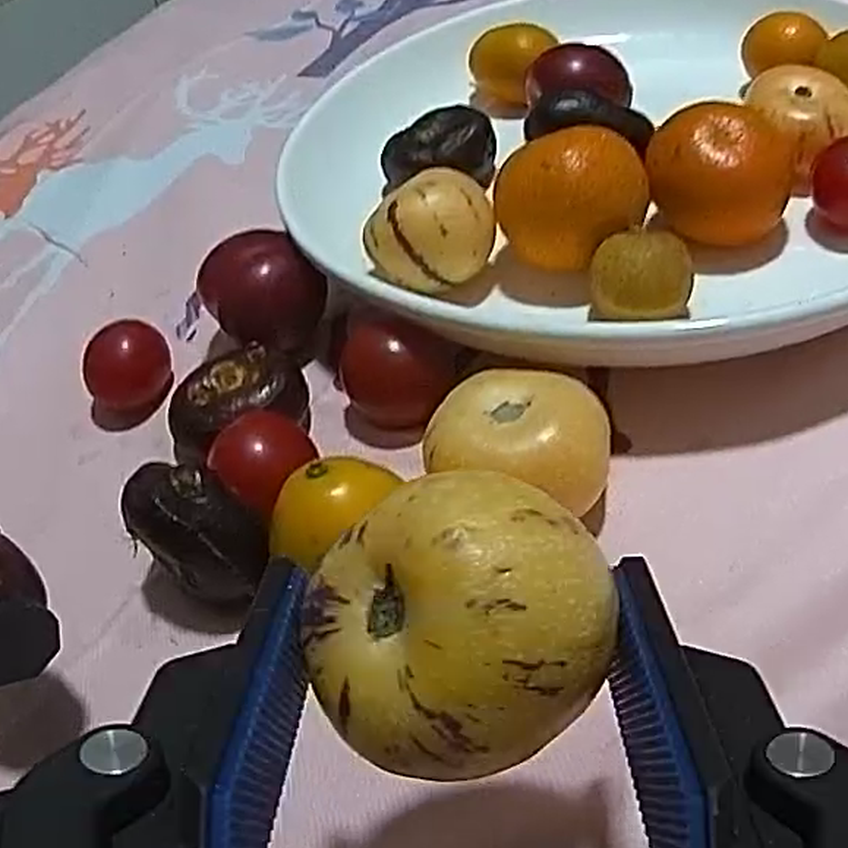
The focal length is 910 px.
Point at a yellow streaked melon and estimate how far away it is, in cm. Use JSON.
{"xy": [460, 626], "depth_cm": 9.5}
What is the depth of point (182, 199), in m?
0.383
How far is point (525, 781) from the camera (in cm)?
16.1
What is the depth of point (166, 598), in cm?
21.6
